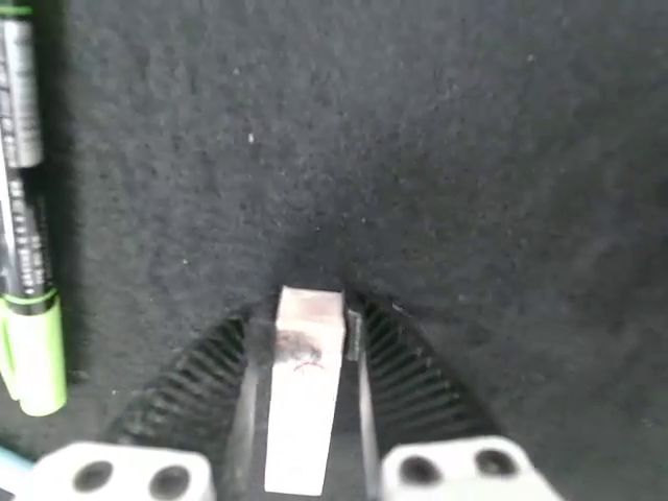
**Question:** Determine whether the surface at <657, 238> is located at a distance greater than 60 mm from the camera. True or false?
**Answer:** True.

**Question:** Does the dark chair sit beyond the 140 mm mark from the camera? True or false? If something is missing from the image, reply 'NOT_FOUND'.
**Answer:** NOT_FOUND

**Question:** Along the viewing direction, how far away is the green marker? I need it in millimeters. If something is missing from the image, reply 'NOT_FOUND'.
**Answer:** 104

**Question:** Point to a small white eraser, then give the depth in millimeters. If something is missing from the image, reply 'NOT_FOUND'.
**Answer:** <304, 387>, 120 mm

